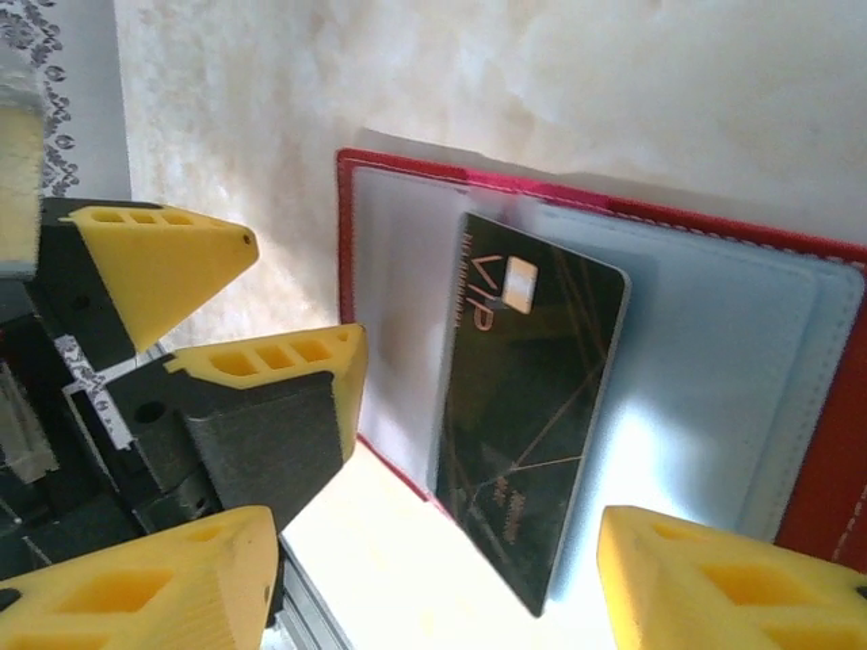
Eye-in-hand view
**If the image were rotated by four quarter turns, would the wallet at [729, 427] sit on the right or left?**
right

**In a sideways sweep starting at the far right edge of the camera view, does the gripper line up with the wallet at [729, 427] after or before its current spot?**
before

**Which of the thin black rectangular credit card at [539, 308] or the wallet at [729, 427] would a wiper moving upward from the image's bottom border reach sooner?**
the wallet

